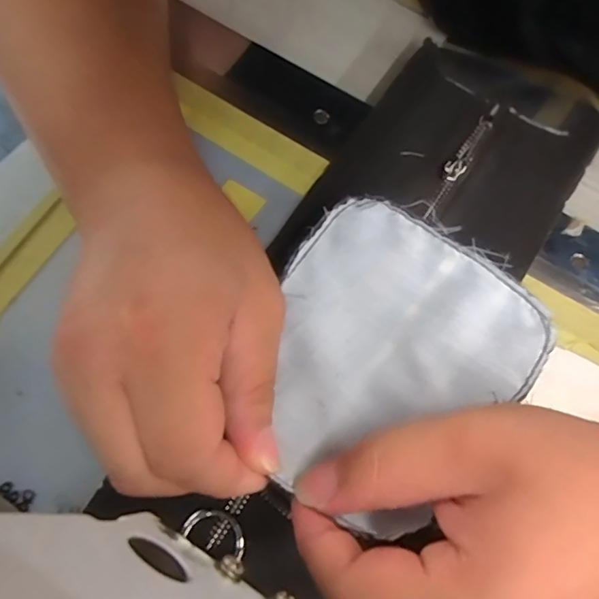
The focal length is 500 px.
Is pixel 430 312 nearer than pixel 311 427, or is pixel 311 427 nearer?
pixel 311 427

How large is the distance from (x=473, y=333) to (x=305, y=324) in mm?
76

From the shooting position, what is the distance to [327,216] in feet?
0.77

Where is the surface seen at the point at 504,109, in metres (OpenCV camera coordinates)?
(0.113, -0.105, 0.273)

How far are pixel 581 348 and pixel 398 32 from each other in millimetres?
224

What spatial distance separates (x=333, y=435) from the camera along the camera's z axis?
20.2 cm

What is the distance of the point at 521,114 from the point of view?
10.76 inches

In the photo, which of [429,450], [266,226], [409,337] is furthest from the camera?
[266,226]

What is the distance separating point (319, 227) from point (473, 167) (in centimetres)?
9.6

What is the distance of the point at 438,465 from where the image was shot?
0.17 metres

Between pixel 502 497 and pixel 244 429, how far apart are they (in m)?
0.09

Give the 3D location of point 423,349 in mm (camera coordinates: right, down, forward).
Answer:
(56, 22, 222)

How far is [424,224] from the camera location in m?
0.23

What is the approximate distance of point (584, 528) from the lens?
5.71 inches

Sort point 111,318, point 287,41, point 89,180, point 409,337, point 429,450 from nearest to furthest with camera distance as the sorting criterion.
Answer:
point 111,318 < point 429,450 < point 89,180 < point 409,337 < point 287,41

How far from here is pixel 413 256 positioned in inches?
9.31

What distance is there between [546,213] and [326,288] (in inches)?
4.99

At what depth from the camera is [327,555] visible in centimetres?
16.4

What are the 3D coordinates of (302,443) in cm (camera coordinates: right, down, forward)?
(0.1, 5.8, 20.0)

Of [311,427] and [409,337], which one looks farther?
[409,337]

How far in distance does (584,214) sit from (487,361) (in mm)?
137

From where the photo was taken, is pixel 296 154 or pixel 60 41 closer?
pixel 60 41

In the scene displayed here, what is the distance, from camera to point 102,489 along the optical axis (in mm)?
224
